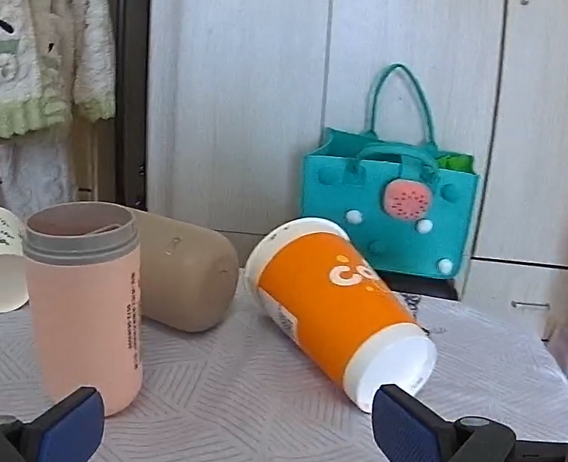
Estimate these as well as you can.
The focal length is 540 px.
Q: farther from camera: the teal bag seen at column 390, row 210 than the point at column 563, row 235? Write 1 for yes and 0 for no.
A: 0
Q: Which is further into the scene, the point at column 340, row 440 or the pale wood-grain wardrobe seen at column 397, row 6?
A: the pale wood-grain wardrobe seen at column 397, row 6
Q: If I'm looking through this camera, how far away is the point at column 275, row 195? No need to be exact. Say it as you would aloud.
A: one hundred eleven centimetres
